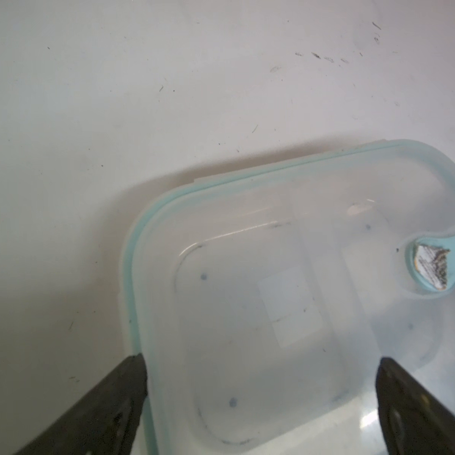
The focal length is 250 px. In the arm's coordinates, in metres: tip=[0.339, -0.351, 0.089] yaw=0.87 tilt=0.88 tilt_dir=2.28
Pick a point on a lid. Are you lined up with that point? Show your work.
Lid: at (311, 299)
Going straight down, the gripper lands at: (239, 359)
Error right in the picture ≈ 0.049 m
Error up in the picture ≈ 0.035 m
Picture right, in the arm's axes = (cos(yaw), sin(yaw)) = (cos(0.87), sin(0.87)) = (0.645, 0.764)
Picture up, in the arm's axes = (-sin(yaw), cos(yaw)) = (-0.764, 0.645)
Move = error right × picture right + error up × picture up = 0.049 × (0.645, 0.764) + 0.035 × (-0.764, 0.645) = (0.005, 0.060) m
Goal = tip + move = (0.339, -0.351) + (0.005, 0.060) = (0.344, -0.291) m
Length of the move = √(0.005² + 0.060²) = 0.060 m
Lined up (within 0.02 m)? 0.060 ≥ 0.02, so no
